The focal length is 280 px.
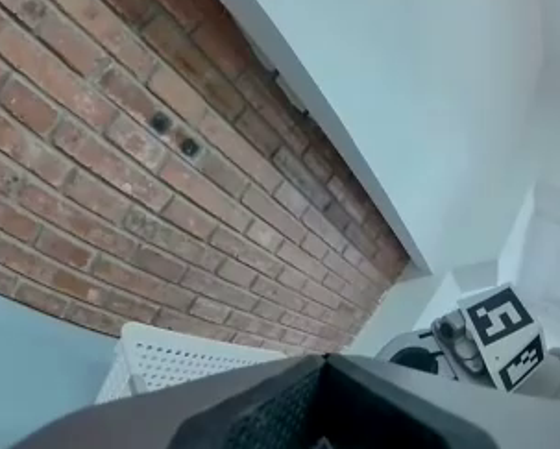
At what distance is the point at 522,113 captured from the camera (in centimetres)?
116.7

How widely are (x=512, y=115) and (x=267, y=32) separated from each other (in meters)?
1.404

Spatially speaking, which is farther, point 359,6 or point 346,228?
point 346,228

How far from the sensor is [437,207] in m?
0.905

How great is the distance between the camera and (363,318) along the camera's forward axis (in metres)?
1.185

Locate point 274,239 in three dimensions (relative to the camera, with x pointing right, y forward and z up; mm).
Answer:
(-15, 741, -39)

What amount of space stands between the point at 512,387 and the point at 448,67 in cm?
84.1

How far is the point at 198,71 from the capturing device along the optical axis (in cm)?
48.8

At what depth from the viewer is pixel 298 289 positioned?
34.08 inches

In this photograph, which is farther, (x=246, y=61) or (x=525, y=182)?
(x=525, y=182)

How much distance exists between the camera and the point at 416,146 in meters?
0.709

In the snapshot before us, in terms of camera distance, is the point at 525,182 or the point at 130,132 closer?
the point at 130,132

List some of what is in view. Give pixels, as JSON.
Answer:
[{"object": "brick wall", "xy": [12, 87]}]

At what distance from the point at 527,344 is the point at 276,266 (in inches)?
25.38

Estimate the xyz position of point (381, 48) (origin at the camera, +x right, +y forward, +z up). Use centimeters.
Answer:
(21.0, 51.6, 38.5)

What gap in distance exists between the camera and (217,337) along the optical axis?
75.1 centimetres

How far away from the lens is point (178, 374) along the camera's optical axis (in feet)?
1.299

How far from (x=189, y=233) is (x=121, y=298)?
20.4 cm
